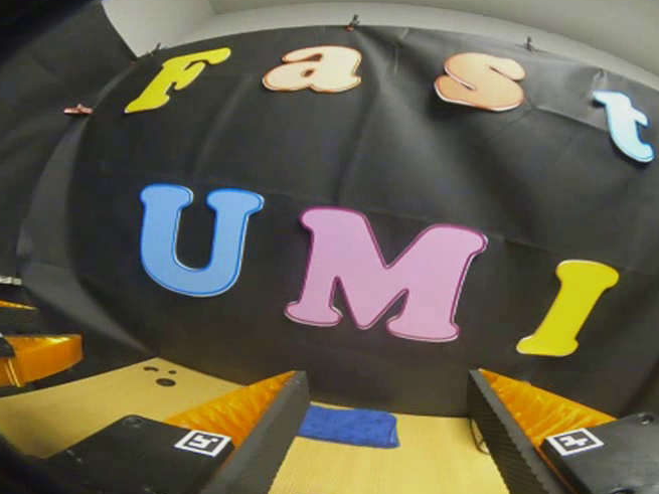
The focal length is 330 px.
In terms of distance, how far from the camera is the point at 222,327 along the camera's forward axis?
2.404 feet

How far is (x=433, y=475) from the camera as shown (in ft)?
1.625

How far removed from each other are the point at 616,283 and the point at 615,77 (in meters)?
0.845

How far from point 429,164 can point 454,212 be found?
0.466ft

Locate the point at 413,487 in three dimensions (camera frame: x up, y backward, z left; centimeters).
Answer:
(-54.1, -45.2, -13.5)

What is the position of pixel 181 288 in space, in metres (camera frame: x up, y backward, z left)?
(-0.109, -0.730, 0.369)

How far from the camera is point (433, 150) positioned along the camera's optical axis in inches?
27.64

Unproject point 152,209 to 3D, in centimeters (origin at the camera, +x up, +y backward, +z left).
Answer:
(11.2, -75.0, 47.0)

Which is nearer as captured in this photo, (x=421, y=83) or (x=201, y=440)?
(x=201, y=440)

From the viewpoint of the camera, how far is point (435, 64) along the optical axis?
0.755 meters

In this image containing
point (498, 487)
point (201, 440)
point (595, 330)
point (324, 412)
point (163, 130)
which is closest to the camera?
point (201, 440)

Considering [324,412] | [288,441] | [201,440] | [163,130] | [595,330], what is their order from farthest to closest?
[163,130], [324,412], [595,330], [288,441], [201,440]

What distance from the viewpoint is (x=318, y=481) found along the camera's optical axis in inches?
18.21

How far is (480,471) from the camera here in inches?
19.31

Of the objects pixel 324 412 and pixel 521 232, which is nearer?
pixel 521 232

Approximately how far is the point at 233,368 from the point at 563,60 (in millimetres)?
1465

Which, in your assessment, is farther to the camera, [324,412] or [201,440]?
[324,412]

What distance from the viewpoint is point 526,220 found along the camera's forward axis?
626 mm

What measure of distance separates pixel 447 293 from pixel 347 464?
0.484 m

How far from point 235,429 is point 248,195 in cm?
68.9

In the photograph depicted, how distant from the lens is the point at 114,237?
773 mm

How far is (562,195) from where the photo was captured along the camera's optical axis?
60.6 cm

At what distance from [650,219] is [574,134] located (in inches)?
13.52
